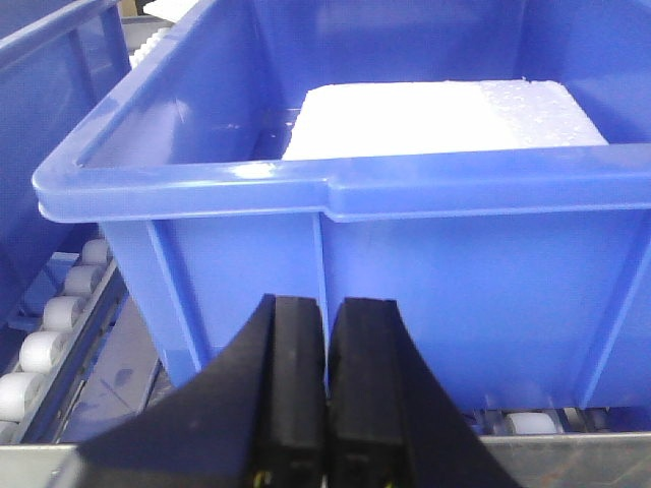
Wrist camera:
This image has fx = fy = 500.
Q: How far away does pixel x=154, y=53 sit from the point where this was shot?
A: 0.312 m
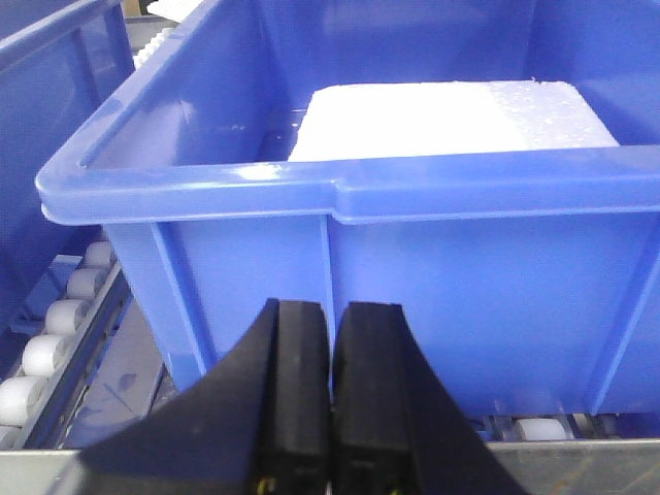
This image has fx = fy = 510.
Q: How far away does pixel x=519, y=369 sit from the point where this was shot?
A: 0.260 m
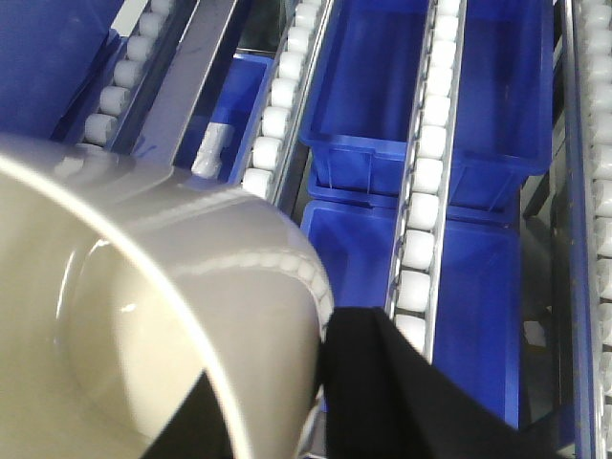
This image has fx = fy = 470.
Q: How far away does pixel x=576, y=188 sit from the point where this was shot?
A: 0.418 m
